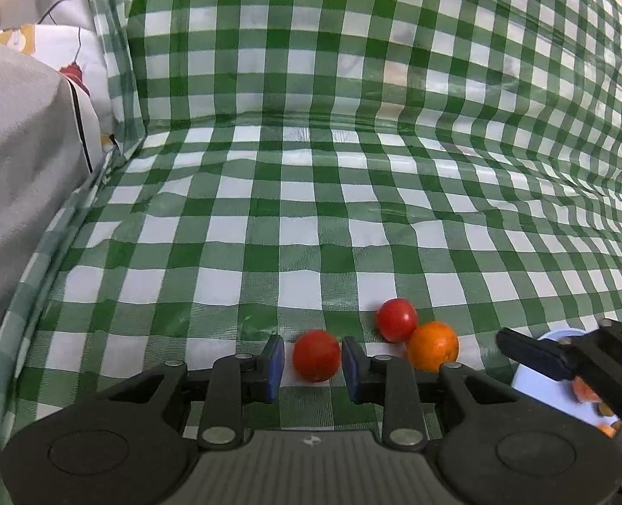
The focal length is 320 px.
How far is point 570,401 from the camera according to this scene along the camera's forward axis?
0.178 metres

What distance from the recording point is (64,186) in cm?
24.0

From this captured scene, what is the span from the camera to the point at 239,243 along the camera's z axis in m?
0.255

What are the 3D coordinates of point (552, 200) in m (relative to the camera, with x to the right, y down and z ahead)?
(0.352, -0.080, 0.361)

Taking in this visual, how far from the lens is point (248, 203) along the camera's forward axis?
288mm

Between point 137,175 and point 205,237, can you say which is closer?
point 205,237

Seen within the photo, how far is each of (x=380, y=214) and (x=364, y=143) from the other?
12.9 cm

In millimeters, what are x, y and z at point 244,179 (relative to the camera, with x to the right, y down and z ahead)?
(-67, -74, 312)

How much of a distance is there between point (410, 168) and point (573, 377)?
0.296 metres

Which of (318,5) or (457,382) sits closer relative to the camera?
(457,382)

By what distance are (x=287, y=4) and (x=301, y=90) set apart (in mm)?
119

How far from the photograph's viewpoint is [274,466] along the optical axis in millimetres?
49

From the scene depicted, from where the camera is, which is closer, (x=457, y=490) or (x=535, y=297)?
(x=457, y=490)

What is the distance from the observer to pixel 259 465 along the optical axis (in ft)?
0.161

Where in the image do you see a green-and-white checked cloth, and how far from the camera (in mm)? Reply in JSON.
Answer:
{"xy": [305, 219], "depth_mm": 283}

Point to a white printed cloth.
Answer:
(72, 54)

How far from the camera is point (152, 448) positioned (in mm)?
49

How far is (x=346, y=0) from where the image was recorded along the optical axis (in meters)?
0.291

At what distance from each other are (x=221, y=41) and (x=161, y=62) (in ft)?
0.260
